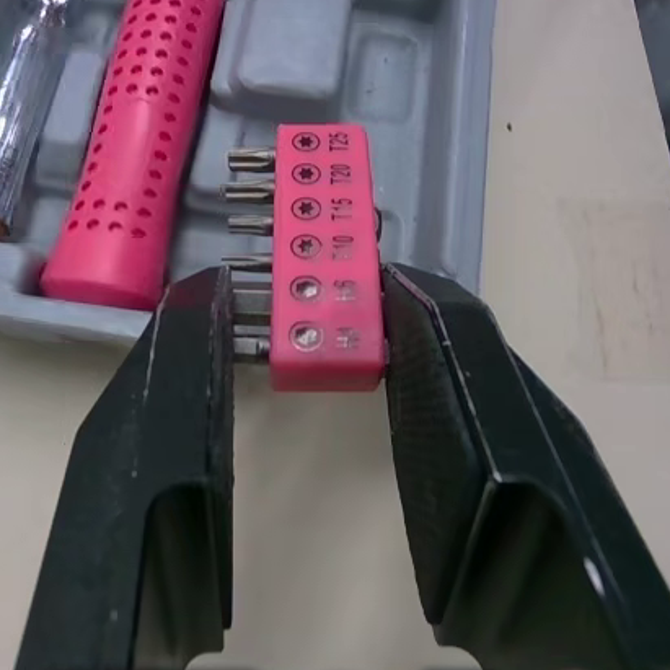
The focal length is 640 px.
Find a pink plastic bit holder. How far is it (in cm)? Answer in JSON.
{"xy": [323, 260], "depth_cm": 9.8}
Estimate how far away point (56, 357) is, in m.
0.131
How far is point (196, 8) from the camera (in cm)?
13.9
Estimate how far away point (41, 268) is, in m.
0.122
